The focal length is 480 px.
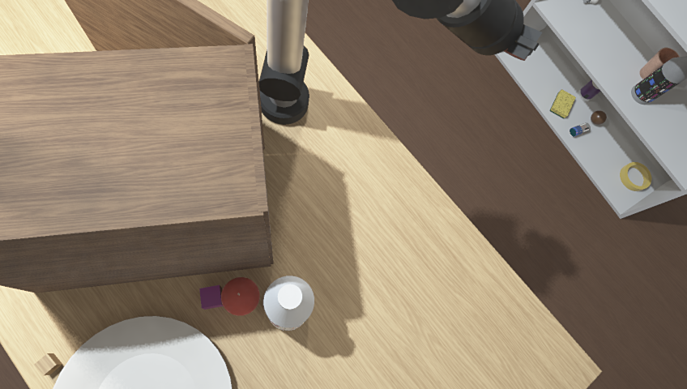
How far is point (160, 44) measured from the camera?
694 mm

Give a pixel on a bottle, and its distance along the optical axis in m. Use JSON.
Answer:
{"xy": [288, 302], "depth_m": 0.585}

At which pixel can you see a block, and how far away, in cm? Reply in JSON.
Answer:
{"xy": [48, 364], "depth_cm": 70.6}

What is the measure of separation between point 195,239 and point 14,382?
1082 millimetres

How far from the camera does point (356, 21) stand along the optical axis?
1.72 meters

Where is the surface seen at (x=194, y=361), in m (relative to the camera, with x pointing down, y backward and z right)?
(0.259, -0.743, -0.230)

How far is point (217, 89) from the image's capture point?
0.53 meters

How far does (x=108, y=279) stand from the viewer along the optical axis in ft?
2.37

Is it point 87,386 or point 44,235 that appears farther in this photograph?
point 87,386

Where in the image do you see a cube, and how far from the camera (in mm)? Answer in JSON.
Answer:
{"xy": [211, 297], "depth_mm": 753}

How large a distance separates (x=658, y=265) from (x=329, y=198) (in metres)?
1.31

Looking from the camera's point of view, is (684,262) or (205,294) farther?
(684,262)

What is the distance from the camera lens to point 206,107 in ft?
1.70

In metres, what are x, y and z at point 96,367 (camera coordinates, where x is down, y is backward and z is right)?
(0.261, -0.723, -0.372)

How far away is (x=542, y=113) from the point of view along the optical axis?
1689 millimetres

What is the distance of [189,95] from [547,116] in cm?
147.5

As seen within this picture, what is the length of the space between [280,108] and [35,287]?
0.47 m

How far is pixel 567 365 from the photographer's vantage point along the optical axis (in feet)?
2.69

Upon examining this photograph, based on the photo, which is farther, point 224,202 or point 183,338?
point 183,338

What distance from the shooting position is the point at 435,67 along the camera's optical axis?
1706mm
